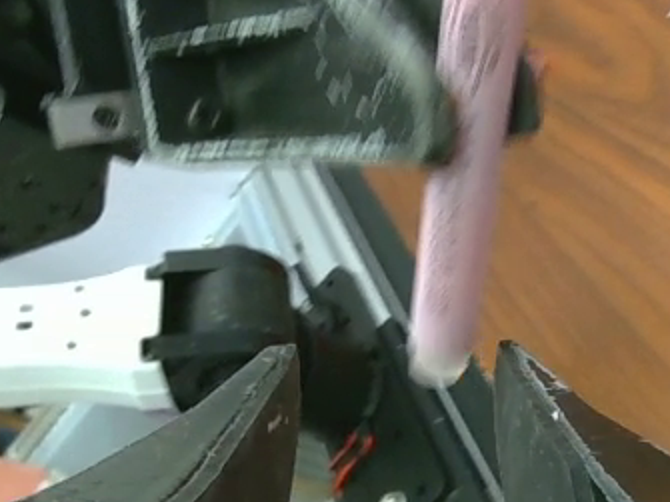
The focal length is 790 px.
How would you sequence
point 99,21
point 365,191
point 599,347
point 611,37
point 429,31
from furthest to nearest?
point 365,191, point 611,37, point 599,347, point 99,21, point 429,31

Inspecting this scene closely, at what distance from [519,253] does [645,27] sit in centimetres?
15.0

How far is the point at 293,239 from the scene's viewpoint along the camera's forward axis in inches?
25.20

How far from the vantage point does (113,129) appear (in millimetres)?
174

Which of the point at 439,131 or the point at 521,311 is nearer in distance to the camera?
the point at 439,131

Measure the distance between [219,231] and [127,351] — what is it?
0.358 metres

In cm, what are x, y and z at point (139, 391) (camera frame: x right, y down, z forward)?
(-9.6, 6.9, 39.6)

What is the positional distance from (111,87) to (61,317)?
25.2cm

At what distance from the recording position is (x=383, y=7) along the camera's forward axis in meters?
0.118

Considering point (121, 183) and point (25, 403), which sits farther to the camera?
point (121, 183)

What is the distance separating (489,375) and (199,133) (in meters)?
0.309

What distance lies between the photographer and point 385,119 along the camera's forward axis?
122 millimetres

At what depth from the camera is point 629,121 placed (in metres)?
0.427

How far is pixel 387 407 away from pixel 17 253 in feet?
0.795

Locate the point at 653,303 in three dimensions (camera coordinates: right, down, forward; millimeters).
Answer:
(155, 25, 373)

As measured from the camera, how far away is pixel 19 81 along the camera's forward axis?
25.9cm

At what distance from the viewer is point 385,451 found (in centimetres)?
45.9

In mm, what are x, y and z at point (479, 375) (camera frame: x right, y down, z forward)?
(82, 71, 441)

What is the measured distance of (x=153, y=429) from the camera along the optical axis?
2.232ft

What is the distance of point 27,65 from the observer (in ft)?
0.854

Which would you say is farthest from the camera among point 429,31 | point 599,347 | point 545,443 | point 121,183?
point 121,183

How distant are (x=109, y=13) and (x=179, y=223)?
1.861 ft

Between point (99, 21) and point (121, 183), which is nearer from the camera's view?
point (99, 21)
